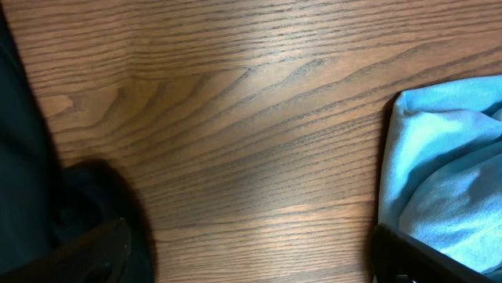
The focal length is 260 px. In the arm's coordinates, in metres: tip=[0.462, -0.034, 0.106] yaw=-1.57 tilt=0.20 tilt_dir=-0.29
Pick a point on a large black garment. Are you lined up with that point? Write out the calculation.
Large black garment: at (58, 201)
Where the gripper would land: (242, 147)
Gap right in the image ≈ -0.133 m
Gap up in the image ≈ -0.033 m
Image right, in the arm's axes = (cos(yaw), sin(yaw)) = (cos(-1.57), sin(-1.57)) = (0.001, -1.000)
Image up, in the arm's axes = (-sin(yaw), cos(yaw)) = (1.000, 0.001)
Move = gap right × image right + gap up × image up = -0.133 × (0.001, -1.000) + (-0.033) × (1.000, 0.001) = (-0.033, 0.133) m
Target = tip + move = (0.462, -0.034) + (-0.033, 0.133) = (0.429, 0.099) m
Length of the move = √((-0.033)² + 0.133²) = 0.137 m
Lined up (within 0.02 m)? 0.137 ≥ 0.02, so no
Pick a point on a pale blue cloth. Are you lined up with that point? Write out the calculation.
Pale blue cloth: at (440, 204)
Where the gripper would land: (242, 147)
Gap right in the image ≈ 0.140 m
Gap up in the image ≈ -0.031 m
Image right, in the arm's axes = (cos(yaw), sin(yaw)) = (cos(-1.57), sin(-1.57)) = (0.001, -1.000)
Image up, in the arm's axes = (-sin(yaw), cos(yaw)) = (1.000, 0.001)
Move = gap right × image right + gap up × image up = 0.140 × (0.001, -1.000) + (-0.031) × (1.000, 0.001) = (-0.031, -0.140) m
Target = tip + move = (0.462, -0.034) + (-0.031, -0.140) = (0.431, -0.174) m
Length of the move = √((-0.031)² + (-0.140)²) = 0.143 m
Lined up (within 0.02 m)? 0.143 ≥ 0.02, so no
